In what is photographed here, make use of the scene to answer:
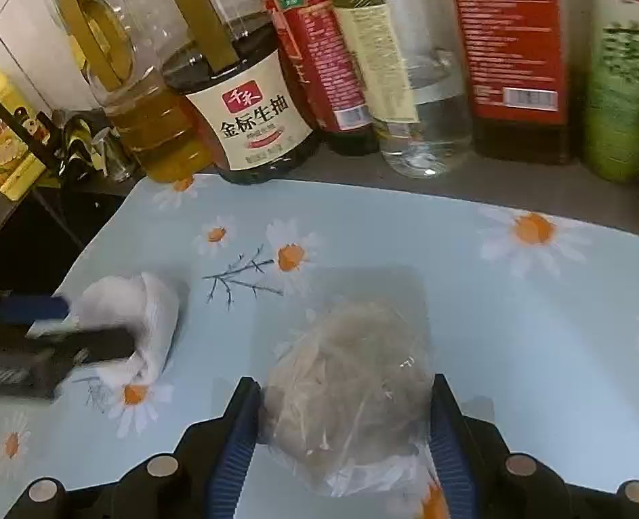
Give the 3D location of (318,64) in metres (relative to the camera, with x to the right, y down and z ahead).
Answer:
(-0.002, -0.128, 0.252)

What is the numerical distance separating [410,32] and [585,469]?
223 mm

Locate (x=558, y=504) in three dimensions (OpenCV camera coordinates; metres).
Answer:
(0.042, 0.043, 0.056)

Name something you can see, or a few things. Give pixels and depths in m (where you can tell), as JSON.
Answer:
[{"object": "mat", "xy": [581, 379], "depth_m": 0.155}, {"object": "counter", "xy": [524, 181], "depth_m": 0.238}, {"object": "towel", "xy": [147, 304], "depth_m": 0.224}, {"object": "crumpled clear plastic wad", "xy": [350, 399]}]

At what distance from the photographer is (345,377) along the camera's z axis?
9.3 cm

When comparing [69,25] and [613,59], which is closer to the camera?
[613,59]

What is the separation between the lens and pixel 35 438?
24.9 centimetres

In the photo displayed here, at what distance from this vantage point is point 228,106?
27.5cm

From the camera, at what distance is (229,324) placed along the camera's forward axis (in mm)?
250

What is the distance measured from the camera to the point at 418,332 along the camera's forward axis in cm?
20.2

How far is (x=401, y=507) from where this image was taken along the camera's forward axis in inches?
5.96

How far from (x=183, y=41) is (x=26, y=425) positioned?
1.132 feet

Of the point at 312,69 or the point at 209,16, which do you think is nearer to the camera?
the point at 209,16

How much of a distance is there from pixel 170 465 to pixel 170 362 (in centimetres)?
18.8

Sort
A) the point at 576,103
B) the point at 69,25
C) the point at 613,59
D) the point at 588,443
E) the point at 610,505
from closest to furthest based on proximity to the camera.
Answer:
the point at 610,505 < the point at 588,443 < the point at 613,59 < the point at 576,103 < the point at 69,25

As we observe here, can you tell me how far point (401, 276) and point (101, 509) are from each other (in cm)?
19.1

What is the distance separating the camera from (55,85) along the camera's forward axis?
0.585 meters

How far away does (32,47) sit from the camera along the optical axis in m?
0.521
